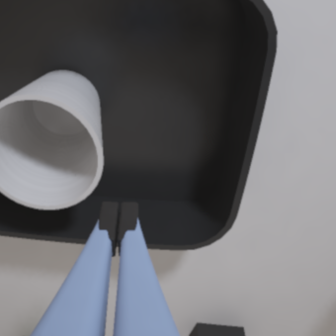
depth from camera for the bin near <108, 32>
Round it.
Around 10 in.
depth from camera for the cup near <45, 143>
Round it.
Around 10 in.
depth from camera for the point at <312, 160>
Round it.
Around 12 in.
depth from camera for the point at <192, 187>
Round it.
Around 12 in.
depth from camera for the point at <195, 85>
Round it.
Around 10 in.
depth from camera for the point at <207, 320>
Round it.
Around 17 in.
